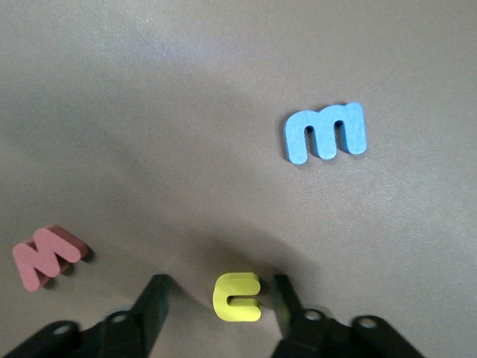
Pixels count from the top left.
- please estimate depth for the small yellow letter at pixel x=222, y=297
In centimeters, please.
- 14.5 cm
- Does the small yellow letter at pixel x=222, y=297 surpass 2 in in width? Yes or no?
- no
